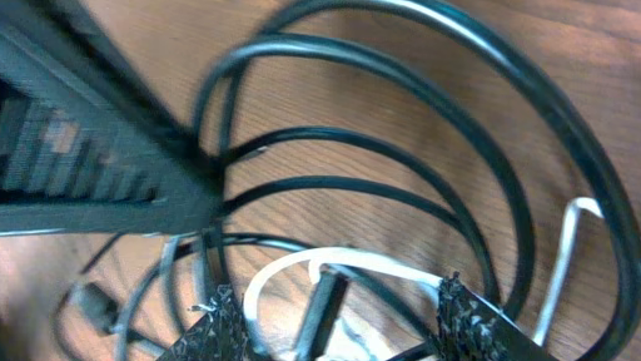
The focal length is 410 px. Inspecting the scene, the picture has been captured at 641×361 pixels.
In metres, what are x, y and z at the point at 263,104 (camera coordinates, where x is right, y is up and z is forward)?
(-0.042, 0.056, 0.299)

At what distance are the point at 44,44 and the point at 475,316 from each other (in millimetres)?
106

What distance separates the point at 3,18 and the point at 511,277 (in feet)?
0.650

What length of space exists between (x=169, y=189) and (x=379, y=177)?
0.474ft

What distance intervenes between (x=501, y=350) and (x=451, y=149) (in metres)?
0.163

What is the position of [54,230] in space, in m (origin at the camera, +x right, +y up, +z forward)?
(-0.068, -0.013, 0.104)

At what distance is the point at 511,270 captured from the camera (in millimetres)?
184

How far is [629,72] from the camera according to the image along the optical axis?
18.2 cm

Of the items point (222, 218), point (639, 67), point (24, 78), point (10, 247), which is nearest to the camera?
point (24, 78)

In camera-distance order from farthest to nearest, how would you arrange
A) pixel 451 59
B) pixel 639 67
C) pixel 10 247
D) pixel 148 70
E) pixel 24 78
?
pixel 10 247 > pixel 148 70 > pixel 451 59 > pixel 639 67 > pixel 24 78

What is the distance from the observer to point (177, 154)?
0.354ft

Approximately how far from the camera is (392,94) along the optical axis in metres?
0.244

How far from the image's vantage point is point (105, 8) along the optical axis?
48.8cm

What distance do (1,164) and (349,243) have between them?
0.167 m

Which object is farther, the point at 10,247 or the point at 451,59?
the point at 10,247

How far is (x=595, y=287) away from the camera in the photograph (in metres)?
0.166

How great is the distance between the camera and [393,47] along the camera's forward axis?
0.834 ft

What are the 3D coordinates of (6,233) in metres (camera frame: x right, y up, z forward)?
(-0.078, -0.013, 0.101)

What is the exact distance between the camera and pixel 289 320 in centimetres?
23.6

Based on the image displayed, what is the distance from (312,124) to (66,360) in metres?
0.280

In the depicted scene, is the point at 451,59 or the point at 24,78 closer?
the point at 24,78

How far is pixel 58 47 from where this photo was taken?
93 millimetres
